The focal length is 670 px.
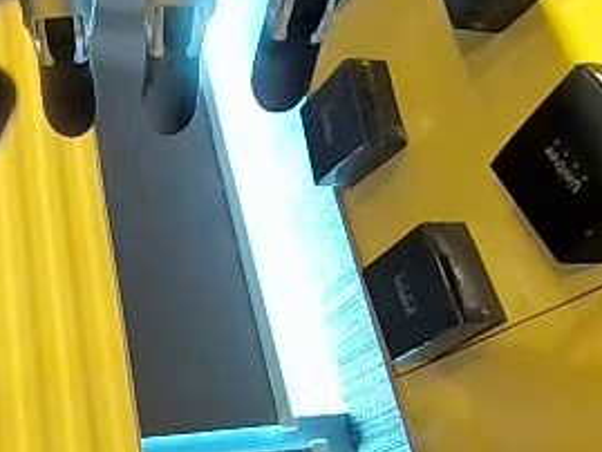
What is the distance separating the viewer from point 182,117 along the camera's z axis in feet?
0.741

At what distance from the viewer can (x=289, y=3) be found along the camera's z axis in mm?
147

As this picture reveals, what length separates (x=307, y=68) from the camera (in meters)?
0.170

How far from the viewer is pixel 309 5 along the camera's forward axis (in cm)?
14.7
